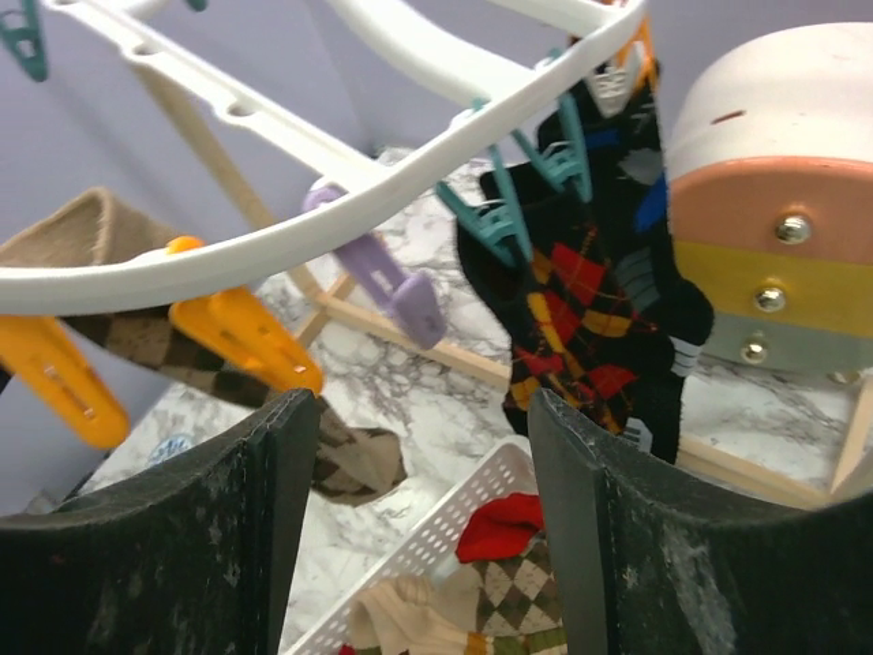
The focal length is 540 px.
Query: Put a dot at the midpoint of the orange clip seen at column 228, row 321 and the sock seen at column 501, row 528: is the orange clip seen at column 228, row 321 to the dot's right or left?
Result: left
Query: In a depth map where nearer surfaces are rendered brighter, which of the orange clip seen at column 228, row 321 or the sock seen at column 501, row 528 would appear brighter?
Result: the orange clip
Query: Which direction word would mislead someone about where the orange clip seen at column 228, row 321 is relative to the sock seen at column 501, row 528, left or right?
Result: right
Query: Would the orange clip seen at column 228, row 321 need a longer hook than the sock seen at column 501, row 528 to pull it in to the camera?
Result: no
